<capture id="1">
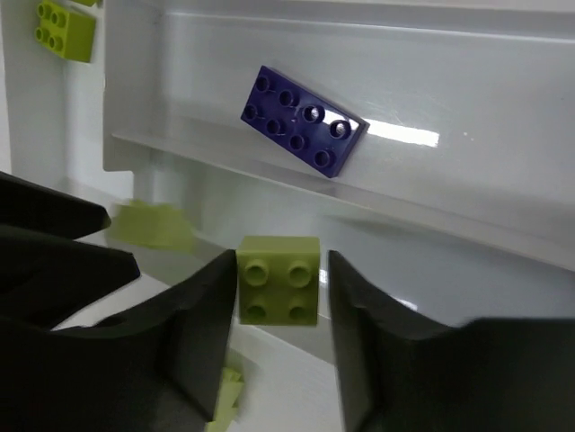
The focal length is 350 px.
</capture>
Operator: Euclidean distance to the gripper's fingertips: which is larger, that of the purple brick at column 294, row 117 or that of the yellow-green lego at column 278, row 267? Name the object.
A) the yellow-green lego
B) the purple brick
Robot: B) the purple brick
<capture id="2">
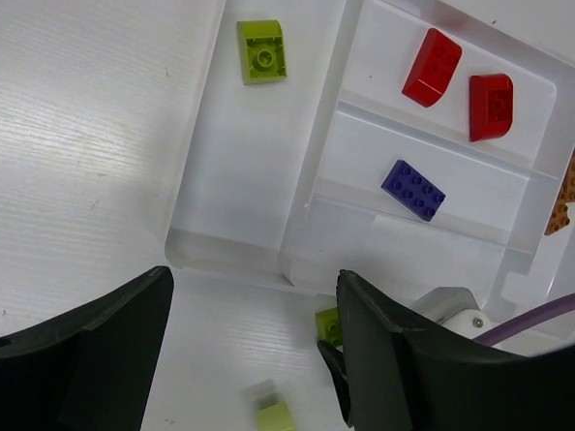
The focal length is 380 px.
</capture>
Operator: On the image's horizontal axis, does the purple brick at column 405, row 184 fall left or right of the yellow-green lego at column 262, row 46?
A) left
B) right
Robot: B) right
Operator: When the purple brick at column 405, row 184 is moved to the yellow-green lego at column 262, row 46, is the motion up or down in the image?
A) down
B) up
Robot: B) up
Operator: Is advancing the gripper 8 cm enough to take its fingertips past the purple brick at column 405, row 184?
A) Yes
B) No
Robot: B) No
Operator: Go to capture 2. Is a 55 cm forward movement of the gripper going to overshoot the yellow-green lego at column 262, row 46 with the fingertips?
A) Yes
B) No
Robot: A) Yes
